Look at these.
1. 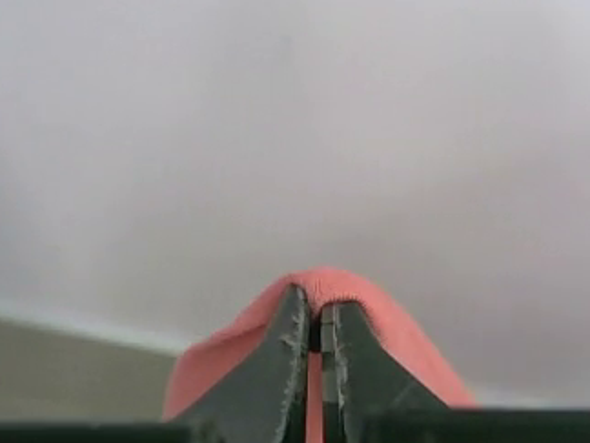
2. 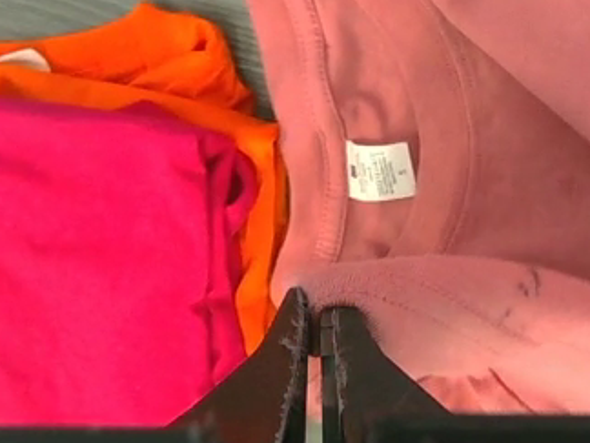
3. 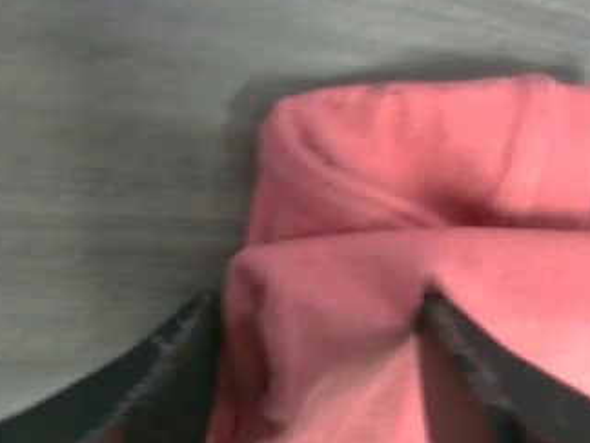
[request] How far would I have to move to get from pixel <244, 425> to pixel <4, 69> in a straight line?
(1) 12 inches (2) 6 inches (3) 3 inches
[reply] 3
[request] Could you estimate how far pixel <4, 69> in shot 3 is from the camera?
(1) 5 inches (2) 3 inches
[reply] 1
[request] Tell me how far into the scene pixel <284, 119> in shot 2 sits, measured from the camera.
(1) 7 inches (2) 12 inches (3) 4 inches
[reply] 2
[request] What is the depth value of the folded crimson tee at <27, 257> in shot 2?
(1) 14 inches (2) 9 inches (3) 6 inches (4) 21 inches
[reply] 1
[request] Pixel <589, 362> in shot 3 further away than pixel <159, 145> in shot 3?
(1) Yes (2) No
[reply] 1
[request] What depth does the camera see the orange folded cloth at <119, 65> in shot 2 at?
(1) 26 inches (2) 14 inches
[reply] 2
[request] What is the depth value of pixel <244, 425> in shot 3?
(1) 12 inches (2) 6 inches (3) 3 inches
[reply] 2
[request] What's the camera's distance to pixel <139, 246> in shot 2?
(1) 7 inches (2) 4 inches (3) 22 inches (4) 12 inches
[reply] 4
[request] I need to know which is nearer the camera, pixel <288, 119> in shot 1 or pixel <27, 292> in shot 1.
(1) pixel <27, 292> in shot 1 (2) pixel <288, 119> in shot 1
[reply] 2
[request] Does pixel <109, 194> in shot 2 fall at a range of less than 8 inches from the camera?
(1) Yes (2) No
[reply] 2
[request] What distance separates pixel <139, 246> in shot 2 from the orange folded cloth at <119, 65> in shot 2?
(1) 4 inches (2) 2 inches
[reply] 1
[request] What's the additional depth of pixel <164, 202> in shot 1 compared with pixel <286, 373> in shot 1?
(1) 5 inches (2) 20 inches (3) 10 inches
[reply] 2
